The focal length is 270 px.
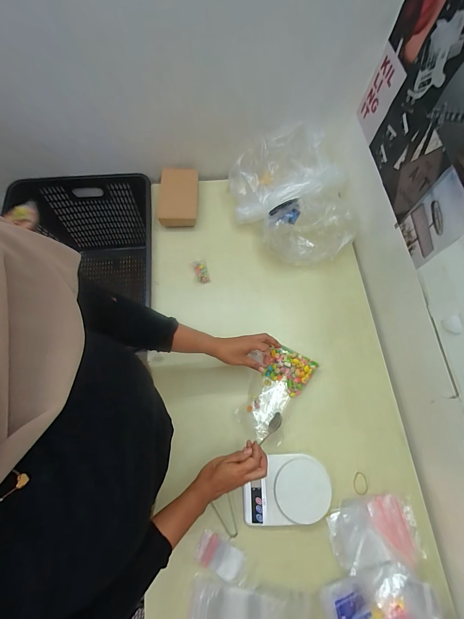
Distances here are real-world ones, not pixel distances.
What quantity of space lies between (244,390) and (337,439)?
0.787ft

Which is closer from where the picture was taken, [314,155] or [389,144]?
[389,144]

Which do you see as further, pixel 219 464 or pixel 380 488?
pixel 380 488

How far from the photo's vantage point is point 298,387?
662mm

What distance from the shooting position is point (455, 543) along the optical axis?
1.882 feet

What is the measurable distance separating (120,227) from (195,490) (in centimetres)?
90.8

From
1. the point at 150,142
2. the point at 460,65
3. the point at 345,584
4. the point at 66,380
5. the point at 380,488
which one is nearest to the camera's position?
the point at 66,380

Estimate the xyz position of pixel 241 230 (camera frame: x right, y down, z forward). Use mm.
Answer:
(28, -233, 808)

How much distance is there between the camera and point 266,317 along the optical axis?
30.70 inches

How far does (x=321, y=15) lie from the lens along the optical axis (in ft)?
2.029

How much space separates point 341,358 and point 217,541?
493mm

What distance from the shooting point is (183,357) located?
699mm

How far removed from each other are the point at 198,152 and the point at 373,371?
0.781m

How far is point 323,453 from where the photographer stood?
24.74 inches

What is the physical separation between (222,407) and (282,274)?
0.392 m

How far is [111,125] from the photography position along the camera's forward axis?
743mm

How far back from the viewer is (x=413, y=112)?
557 millimetres

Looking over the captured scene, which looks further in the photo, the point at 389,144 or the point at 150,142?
the point at 150,142

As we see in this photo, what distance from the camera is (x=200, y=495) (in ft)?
1.586

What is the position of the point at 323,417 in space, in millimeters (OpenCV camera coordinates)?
(219, 260, 660)

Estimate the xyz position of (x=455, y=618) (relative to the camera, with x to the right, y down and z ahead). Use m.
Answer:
(0.439, 0.606, 0.539)

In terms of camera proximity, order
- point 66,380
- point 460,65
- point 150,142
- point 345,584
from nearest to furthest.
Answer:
point 66,380 → point 460,65 → point 345,584 → point 150,142

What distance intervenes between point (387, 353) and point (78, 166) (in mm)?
1034
